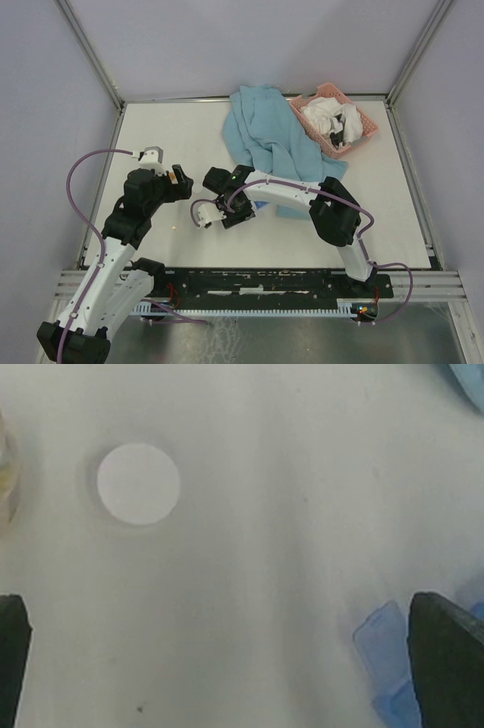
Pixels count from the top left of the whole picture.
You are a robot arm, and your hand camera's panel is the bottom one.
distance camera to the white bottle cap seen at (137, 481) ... 13 inches.
